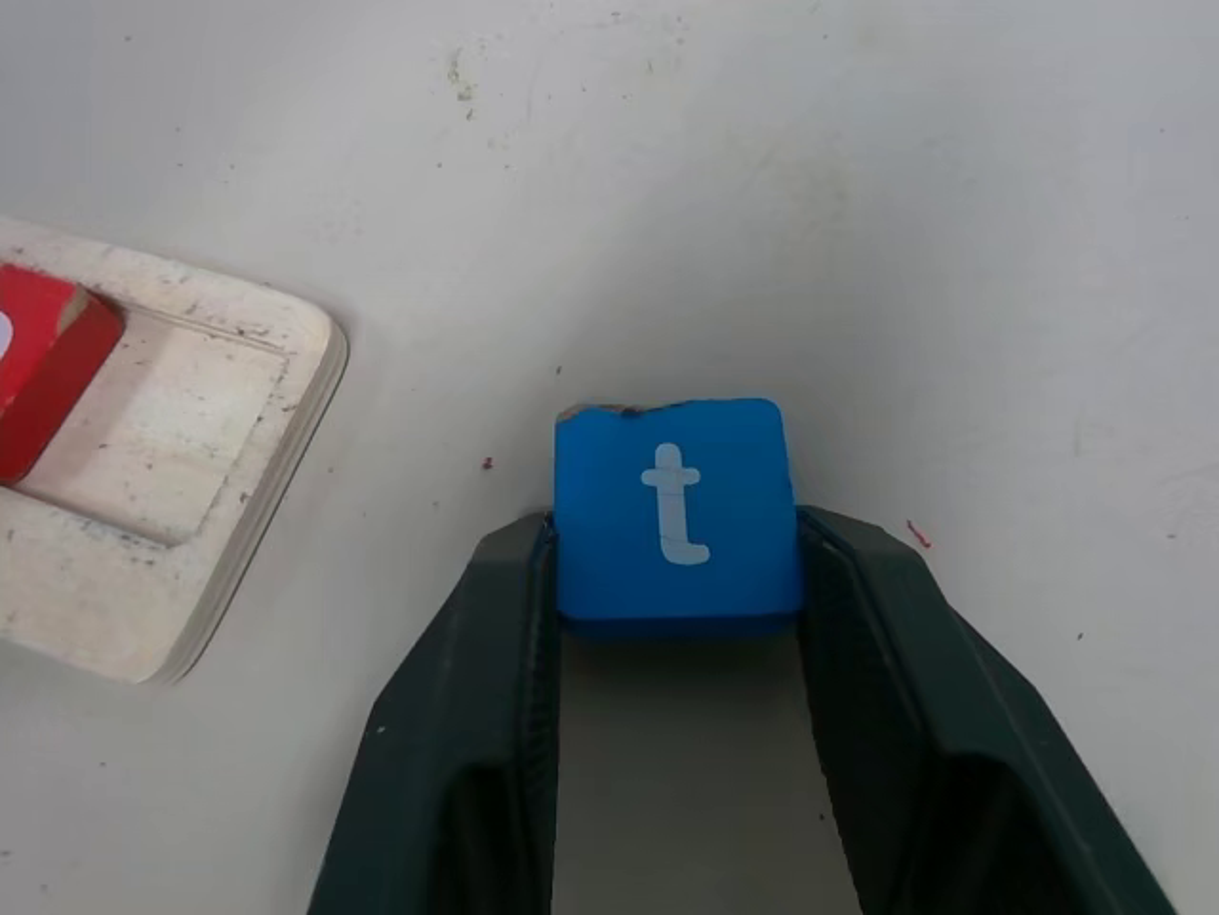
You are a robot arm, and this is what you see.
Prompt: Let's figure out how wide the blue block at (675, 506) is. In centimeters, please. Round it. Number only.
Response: 3

